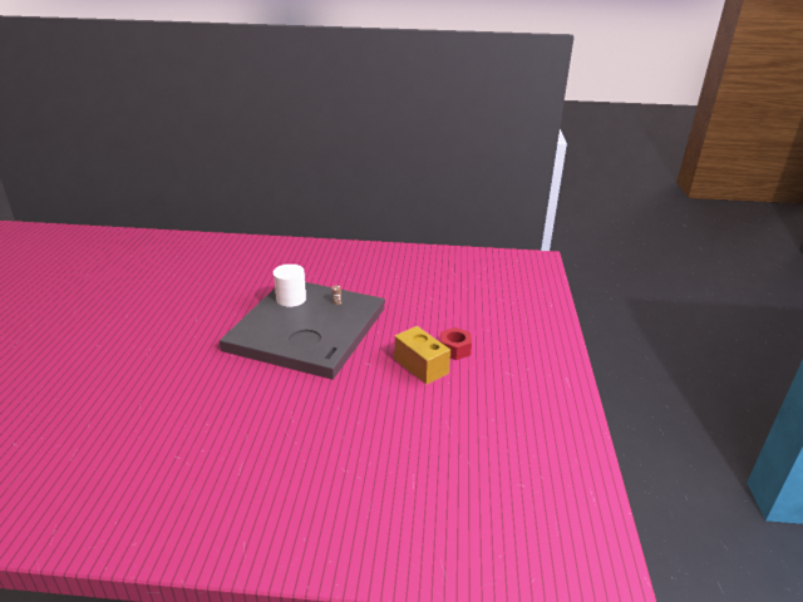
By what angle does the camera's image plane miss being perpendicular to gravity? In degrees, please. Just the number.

58

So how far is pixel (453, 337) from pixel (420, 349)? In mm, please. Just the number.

80

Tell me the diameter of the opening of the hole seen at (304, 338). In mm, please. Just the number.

40

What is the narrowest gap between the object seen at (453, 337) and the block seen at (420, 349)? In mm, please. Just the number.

16

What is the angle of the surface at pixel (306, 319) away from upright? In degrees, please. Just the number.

90

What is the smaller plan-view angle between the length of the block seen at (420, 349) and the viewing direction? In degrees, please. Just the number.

39

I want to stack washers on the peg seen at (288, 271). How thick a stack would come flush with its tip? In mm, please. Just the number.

43

